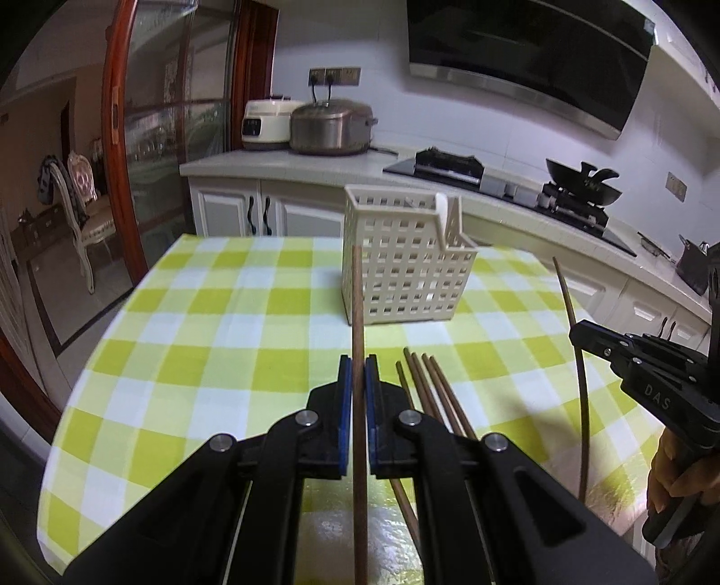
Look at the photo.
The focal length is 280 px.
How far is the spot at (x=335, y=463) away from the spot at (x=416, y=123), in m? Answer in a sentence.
I'd say 1.255 metres.
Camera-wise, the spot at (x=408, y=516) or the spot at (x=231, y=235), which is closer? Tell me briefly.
The spot at (x=408, y=516).
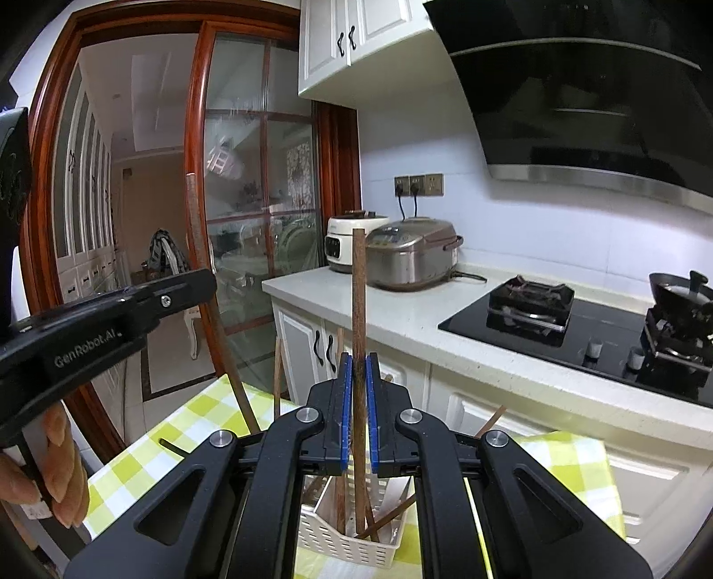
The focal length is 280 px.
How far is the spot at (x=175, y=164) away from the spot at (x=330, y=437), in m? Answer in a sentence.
I'd say 5.579 metres.
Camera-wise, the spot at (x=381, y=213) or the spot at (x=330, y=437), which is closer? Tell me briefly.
The spot at (x=330, y=437).
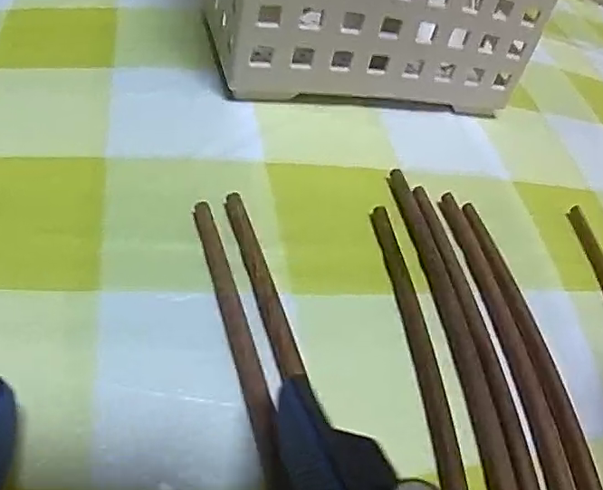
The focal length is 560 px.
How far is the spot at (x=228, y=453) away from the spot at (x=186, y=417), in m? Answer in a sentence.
I'd say 0.014 metres.
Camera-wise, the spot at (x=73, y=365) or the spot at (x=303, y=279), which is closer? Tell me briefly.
The spot at (x=73, y=365).
